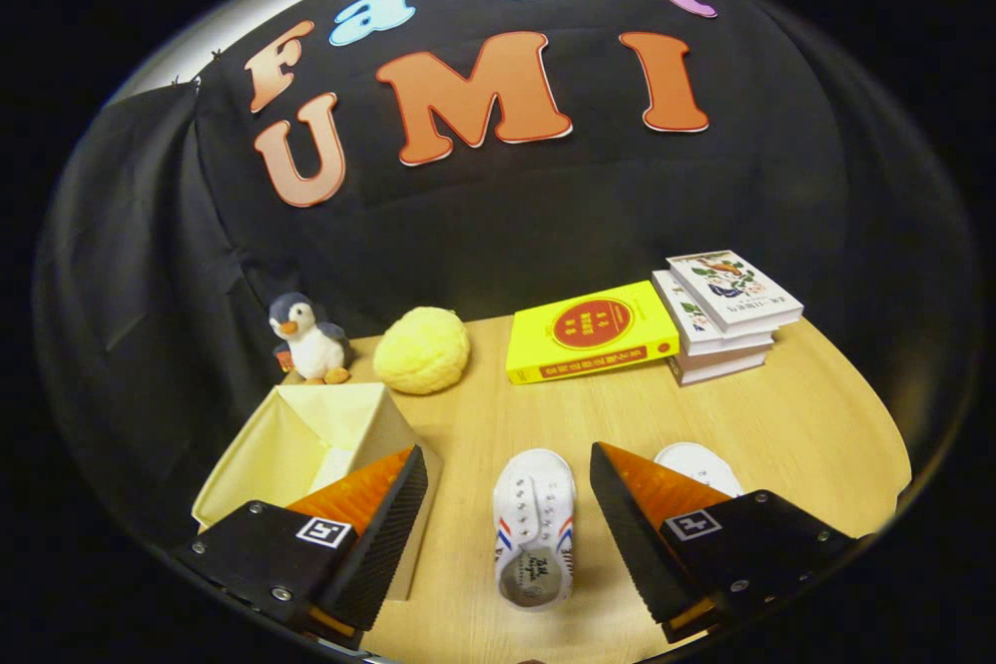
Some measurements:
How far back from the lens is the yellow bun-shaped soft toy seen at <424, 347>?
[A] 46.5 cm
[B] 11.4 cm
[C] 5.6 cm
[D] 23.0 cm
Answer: A
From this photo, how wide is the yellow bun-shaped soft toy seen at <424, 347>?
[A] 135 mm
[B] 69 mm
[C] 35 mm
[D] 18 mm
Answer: A
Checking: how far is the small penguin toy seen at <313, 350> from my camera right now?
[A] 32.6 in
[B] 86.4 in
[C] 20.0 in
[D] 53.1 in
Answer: C
